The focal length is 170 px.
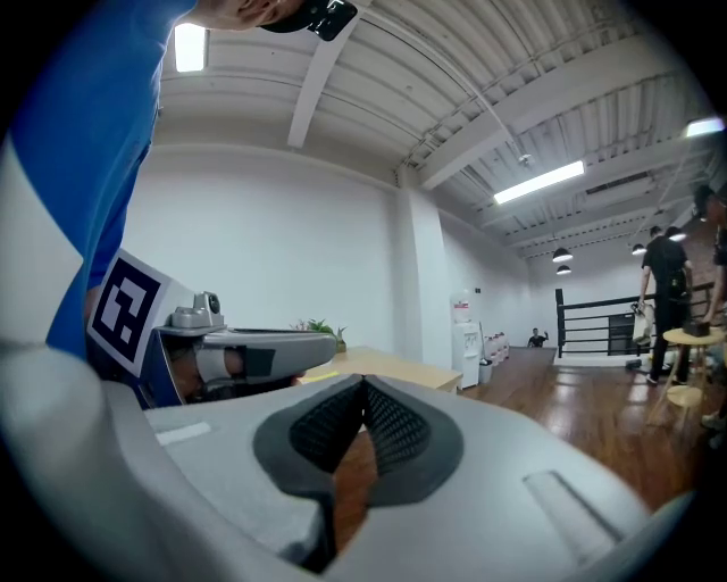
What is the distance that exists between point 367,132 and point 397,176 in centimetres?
68.8

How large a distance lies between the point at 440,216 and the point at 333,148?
6.102 feet

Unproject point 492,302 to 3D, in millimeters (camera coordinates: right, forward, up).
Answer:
(2563, 3017, -246)

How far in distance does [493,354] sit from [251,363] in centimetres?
345.1

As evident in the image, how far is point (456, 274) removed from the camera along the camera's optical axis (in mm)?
2492

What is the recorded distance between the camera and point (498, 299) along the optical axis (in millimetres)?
3181

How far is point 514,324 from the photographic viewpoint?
3518 mm

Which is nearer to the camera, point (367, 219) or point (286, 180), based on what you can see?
point (286, 180)

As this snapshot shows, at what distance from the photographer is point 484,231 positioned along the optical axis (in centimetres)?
315.6

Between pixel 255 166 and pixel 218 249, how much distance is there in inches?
34.08

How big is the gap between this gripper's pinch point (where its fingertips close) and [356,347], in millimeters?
1489

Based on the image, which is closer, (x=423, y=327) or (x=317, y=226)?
(x=317, y=226)

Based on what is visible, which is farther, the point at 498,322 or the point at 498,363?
the point at 498,322

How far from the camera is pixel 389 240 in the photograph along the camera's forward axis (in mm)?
1887

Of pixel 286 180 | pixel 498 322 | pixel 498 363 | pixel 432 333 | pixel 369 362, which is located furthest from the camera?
pixel 498 322

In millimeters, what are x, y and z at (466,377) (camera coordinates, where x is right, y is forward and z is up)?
(1289, 1884, -1123)

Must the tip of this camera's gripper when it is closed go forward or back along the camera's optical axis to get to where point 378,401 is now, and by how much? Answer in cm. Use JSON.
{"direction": "back", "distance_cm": 2.0}

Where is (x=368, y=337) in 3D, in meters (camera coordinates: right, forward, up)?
(0.023, 1.617, -0.446)

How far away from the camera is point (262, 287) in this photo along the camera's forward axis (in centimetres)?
121.6

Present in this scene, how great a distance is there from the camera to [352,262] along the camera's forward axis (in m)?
1.628

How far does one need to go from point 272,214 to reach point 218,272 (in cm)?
64.5

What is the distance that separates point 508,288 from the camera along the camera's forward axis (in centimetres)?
358.5

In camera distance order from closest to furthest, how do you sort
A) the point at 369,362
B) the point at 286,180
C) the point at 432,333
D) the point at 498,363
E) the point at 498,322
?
the point at 369,362
the point at 286,180
the point at 432,333
the point at 498,363
the point at 498,322

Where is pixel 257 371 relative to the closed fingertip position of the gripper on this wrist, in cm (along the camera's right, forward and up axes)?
(-7.3, 0.1, -0.6)

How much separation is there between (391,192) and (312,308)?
67.79 inches

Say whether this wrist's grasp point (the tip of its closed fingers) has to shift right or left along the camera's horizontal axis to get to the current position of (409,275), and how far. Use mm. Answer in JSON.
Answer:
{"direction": "right", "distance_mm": 478}

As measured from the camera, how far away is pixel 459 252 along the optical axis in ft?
8.610
